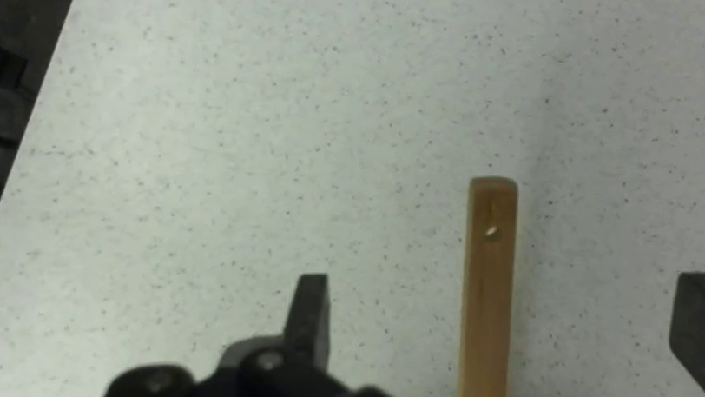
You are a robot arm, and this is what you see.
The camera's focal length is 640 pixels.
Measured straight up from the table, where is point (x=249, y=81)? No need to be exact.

approx. 0 cm

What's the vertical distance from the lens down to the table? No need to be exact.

approx. 32 cm

